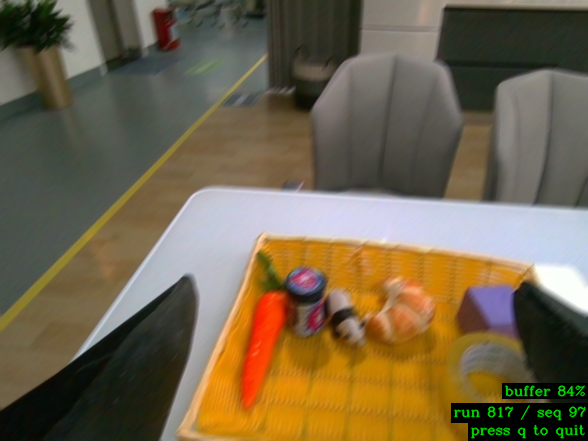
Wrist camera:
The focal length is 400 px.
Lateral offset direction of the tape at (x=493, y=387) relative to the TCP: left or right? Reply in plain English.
Looks like right.
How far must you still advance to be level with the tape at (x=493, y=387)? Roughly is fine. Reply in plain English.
Around 203 millimetres to go.
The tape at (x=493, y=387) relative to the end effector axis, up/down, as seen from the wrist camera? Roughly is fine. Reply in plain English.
Move 324 millimetres down.
